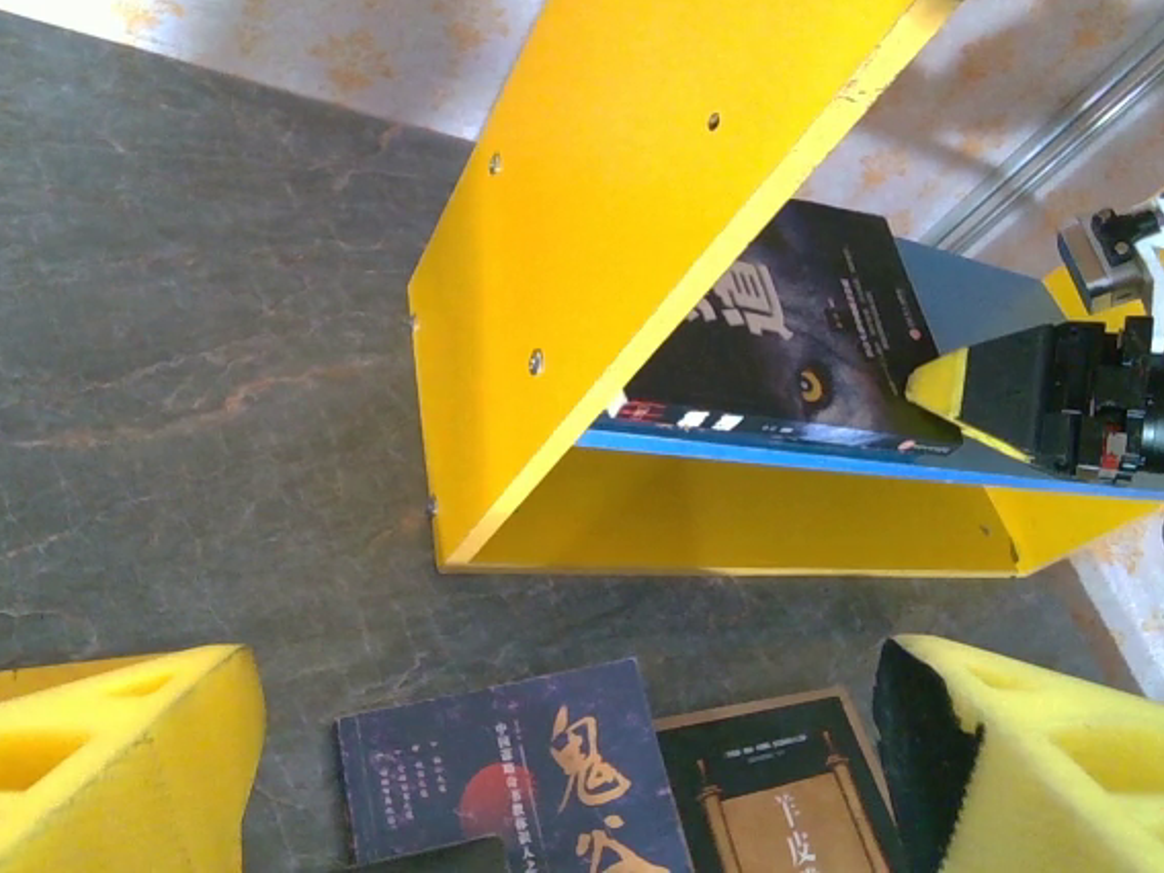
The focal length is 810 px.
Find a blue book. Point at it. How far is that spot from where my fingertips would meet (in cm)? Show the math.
Where the fingertips would meet: at (569, 681), depth ≈ 9.4 cm
Blue book: at (550, 765), depth ≈ 36.7 cm
Ahead = object depth − fingertip depth = 36.7 − 9.4 = 27.3 cm
Right of the fingertips ≈ -0.6 cm
Down from the fingertips ≈ 14.0 cm
Total distance = √(ahead² + right² + down²) = √(27.3² + (-0.6)² + 14.0²) = 30.7 cm
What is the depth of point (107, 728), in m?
0.071
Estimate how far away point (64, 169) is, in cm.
46.0
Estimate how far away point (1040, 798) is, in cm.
6.1
